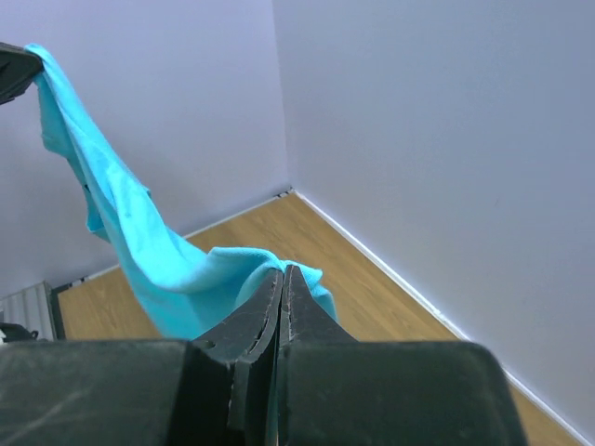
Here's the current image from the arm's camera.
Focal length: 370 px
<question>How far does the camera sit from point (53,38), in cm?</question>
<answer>69.1 cm</answer>
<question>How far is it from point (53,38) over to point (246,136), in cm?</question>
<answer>49.0 cm</answer>
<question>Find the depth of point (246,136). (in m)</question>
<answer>1.050 m</answer>
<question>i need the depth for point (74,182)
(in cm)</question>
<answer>85.0 cm</answer>
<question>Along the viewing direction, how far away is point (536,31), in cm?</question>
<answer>45.4 cm</answer>
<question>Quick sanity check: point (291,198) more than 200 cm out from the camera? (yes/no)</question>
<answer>No</answer>
